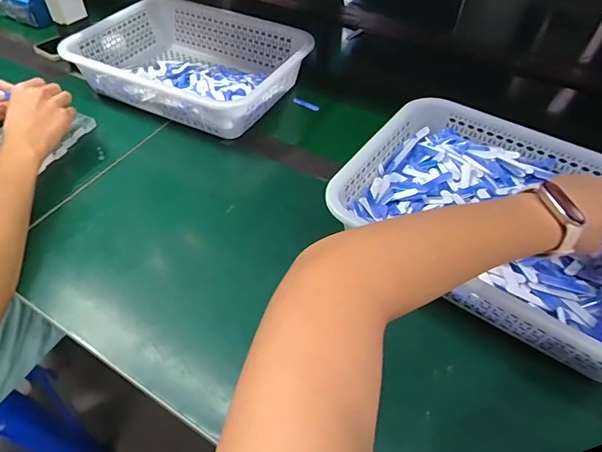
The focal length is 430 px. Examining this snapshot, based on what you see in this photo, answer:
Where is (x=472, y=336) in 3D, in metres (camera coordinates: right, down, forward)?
(0.175, 0.114, 0.449)

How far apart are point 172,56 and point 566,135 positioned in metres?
1.08

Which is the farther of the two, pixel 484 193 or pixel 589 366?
pixel 484 193

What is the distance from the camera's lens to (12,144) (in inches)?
20.64

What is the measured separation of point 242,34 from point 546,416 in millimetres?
708

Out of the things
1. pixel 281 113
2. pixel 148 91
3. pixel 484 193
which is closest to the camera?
pixel 484 193

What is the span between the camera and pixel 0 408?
2.317 ft

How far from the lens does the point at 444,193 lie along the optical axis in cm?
52.1

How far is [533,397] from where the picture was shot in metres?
0.42

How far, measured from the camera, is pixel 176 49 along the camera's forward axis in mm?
813

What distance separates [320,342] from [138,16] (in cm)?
77.8

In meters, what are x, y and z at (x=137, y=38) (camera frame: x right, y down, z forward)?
(-0.303, -0.345, 0.783)

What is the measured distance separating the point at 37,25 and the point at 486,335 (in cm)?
98.7

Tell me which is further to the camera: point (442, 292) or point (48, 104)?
point (48, 104)

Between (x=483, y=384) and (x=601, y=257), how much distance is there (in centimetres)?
18.6

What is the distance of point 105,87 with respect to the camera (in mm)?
693

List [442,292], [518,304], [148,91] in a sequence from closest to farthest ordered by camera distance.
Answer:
[442,292] < [518,304] < [148,91]

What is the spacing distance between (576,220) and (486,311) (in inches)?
5.35

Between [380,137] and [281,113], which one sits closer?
[380,137]

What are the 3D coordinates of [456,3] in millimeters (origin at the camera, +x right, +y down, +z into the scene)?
(425, -611, 1204)

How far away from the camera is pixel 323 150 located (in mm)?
725

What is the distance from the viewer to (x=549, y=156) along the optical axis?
1.764ft

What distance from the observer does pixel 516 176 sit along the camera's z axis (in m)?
0.54
